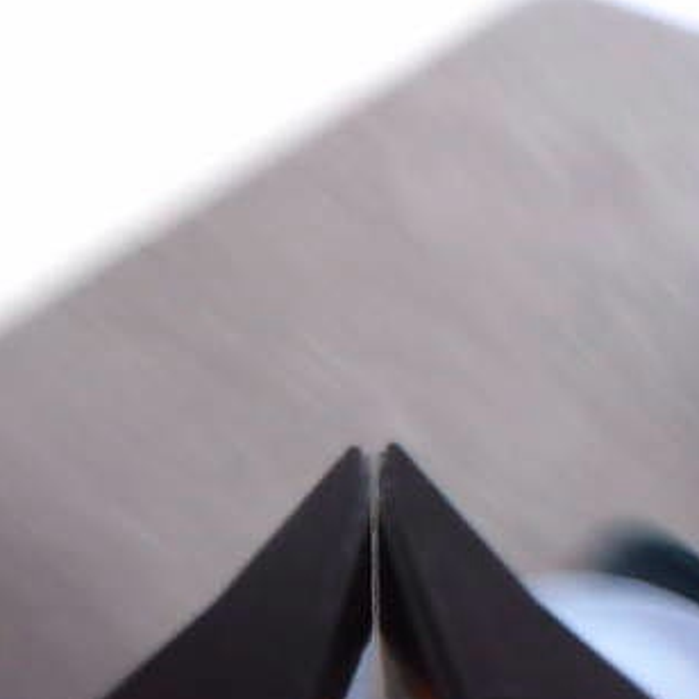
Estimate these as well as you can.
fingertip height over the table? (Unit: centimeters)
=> About 39.2 cm
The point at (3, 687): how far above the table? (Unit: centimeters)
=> About 0.0 cm
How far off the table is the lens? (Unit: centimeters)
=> About 49.2 cm
